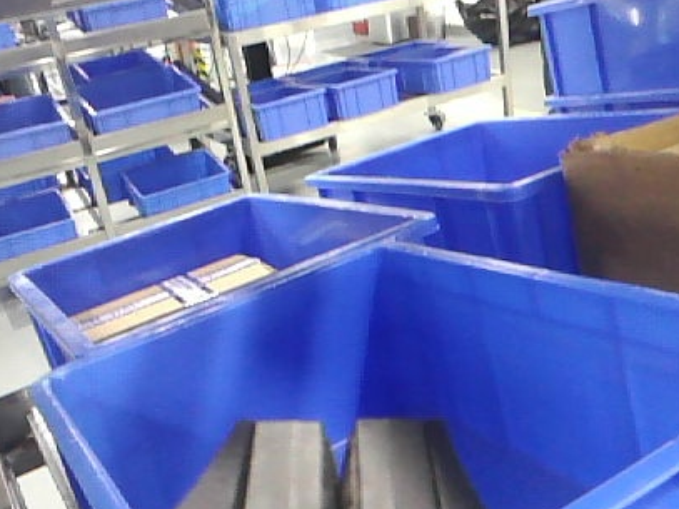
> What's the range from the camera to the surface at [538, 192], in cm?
Close to 79.9 centimeters.
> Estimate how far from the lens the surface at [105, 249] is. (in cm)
Roughly 104.9 centimeters from the viewpoint.
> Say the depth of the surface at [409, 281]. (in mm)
Close to 671 millimeters.
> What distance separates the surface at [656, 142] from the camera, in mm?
That's 838 millimeters.
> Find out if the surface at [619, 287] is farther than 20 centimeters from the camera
Yep.
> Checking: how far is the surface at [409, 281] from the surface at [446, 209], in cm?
Roughly 23.7 centimeters.
